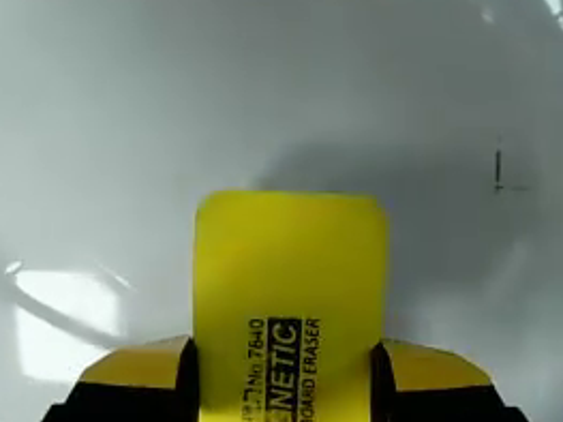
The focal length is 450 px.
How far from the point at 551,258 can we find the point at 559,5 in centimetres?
11.8

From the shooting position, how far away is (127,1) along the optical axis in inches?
6.38

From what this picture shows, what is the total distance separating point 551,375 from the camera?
0.546 ft

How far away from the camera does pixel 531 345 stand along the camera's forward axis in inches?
6.54

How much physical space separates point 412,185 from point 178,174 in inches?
3.42

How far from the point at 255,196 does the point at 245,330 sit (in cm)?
3.3

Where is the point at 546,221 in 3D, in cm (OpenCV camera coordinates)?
(11.1, 0.8, 16.7)

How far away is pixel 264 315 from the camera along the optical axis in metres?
0.11

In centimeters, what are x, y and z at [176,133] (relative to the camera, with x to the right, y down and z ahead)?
(-3.9, -2.8, 16.3)

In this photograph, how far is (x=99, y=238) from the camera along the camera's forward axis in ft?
0.53

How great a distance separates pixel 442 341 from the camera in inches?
6.49

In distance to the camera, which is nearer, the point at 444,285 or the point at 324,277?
the point at 324,277

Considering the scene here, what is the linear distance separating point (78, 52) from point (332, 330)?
0.14 m

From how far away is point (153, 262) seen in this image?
0.532ft

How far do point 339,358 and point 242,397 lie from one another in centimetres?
2.6

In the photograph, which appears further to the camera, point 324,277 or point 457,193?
point 457,193

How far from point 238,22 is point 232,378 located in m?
0.13

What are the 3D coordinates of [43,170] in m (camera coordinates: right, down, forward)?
(-0.094, -0.014, 0.161)

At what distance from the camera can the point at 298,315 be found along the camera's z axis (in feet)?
0.36

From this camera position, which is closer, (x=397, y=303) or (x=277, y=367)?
(x=277, y=367)

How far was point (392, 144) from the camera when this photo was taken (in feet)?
0.54
